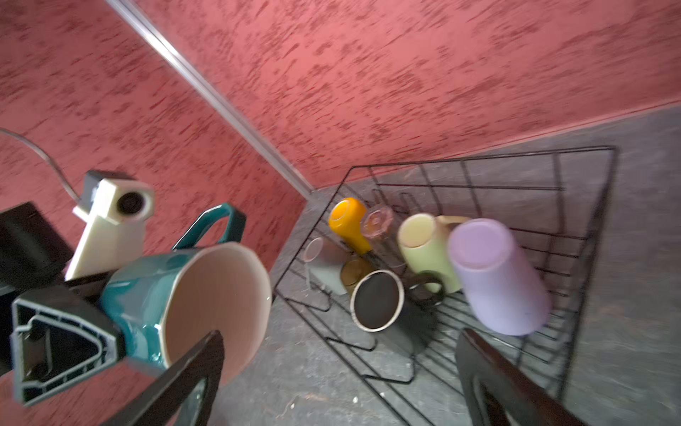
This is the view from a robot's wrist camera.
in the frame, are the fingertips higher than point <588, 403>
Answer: yes
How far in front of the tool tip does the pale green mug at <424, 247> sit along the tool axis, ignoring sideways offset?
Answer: 0.20 meters
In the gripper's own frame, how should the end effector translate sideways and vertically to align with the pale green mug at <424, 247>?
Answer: right: 0.11 meters, down: 0.10 meters
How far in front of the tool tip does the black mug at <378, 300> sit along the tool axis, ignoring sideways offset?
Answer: 0.17 meters
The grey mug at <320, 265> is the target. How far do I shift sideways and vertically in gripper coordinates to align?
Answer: left: 0.03 meters, down: 0.20 meters
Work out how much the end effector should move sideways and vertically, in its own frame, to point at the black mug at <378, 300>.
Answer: right: 0.05 meters, down: 0.16 meters
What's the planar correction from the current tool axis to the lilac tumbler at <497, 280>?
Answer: right: 0.16 meters, down: 0.07 meters
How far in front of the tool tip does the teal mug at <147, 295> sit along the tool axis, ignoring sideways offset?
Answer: 0.04 meters
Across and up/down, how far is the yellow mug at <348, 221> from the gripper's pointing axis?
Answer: right: 0.02 meters, down: 0.14 meters
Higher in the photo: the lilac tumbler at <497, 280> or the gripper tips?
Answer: the lilac tumbler at <497, 280>
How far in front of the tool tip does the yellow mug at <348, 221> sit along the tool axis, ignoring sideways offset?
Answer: 0.35 meters
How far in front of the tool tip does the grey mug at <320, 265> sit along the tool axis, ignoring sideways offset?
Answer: 0.29 meters
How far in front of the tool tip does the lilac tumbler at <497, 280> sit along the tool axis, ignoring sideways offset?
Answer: 0.12 meters
